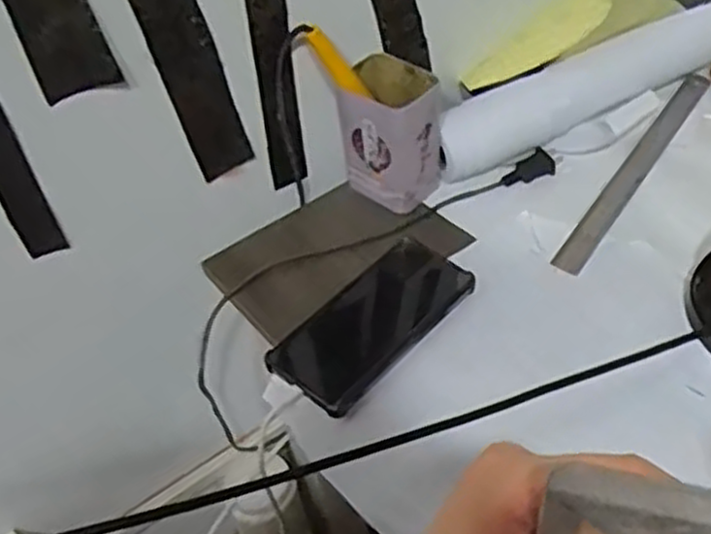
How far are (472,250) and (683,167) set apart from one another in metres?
0.233

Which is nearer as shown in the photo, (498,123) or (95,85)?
(95,85)

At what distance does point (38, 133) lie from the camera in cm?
57.5

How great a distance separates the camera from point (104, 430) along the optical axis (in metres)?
0.748

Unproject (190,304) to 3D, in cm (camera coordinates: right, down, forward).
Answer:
(-13.8, 3.3, 71.3)

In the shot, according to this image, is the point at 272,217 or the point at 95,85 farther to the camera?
the point at 272,217

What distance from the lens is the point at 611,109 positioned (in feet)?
2.424

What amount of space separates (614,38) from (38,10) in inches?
19.38

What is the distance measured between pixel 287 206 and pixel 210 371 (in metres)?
0.197

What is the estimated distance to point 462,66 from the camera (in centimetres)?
75.2

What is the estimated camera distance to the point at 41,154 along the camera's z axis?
1.919 feet

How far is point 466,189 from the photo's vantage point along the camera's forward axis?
71.9cm

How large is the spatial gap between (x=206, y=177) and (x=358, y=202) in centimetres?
14.5

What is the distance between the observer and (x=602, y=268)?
649 mm

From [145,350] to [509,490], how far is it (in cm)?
53.1

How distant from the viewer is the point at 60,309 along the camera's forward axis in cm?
65.8

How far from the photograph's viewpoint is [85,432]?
0.739m

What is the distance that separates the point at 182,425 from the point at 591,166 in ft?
1.538

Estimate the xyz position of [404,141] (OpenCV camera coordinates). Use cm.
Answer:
(4.4, -10.4, 65.2)

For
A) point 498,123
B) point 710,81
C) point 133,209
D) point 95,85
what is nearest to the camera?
point 95,85

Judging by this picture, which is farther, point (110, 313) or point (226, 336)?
point (226, 336)

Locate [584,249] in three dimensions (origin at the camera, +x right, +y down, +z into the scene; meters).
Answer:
(0.202, -0.016, 0.659)

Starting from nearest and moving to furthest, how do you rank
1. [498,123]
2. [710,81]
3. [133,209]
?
[133,209], [498,123], [710,81]
